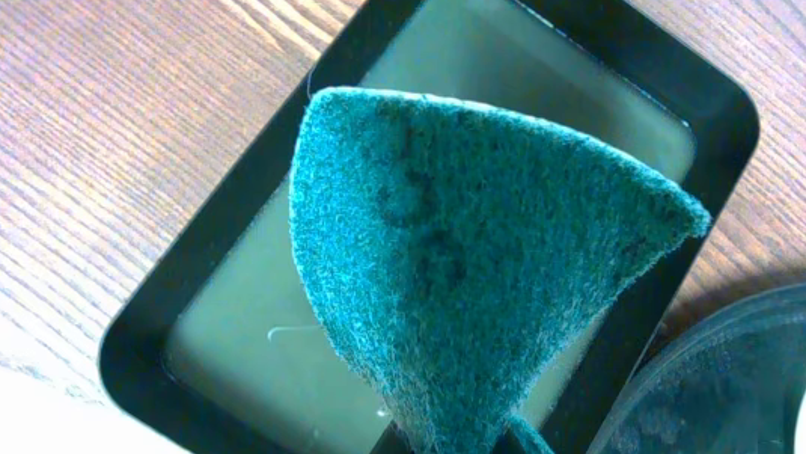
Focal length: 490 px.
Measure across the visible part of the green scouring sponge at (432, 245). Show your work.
Actual size ≈ 4.7 cm
Opposite edges: (336, 350), (547, 122)
Size in pixels = sqrt((547 - 336)^2 + (350 - 122)^2) = 311 px
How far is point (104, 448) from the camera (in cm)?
21.2
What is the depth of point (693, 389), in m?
0.253
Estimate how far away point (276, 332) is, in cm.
22.7
